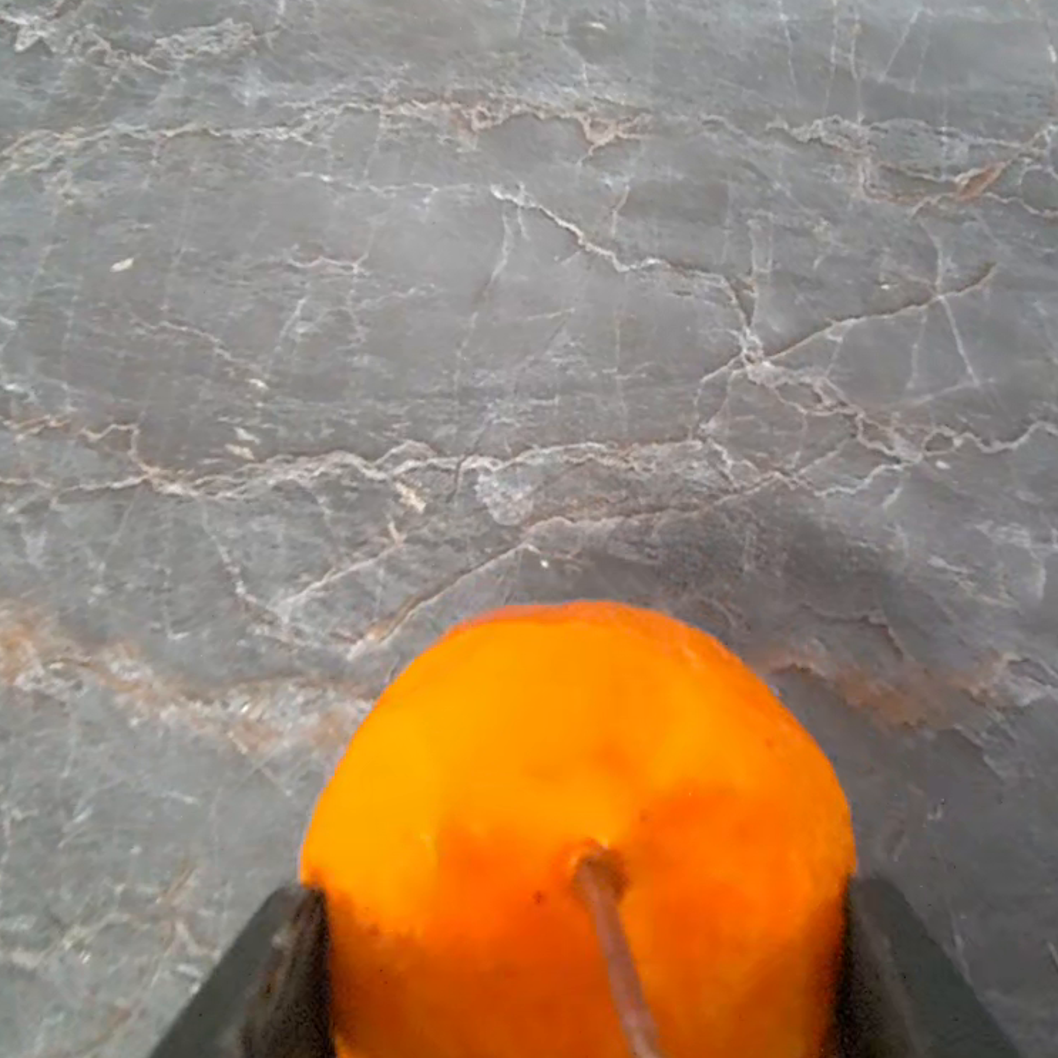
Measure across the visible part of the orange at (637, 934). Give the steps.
Actual span ≈ 4.8 cm
Edges: (320, 890), (838, 962)
Span in the image = √((838 − 320)² + (962 − 890)²) = 523 px
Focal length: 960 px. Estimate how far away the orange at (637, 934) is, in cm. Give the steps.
Distance from the camera = focal length × actual span ÷ span in the image = 960 × 4.8 ÷ 523 = 8.8 cm
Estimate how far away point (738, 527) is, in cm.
15.1
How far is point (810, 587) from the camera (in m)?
0.146
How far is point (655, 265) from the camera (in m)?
0.171
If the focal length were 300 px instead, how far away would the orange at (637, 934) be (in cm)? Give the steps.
Distance from the camera = focal length × actual span ÷ span in the image = 300 × 4.8 ÷ 523 = 2.8 cm
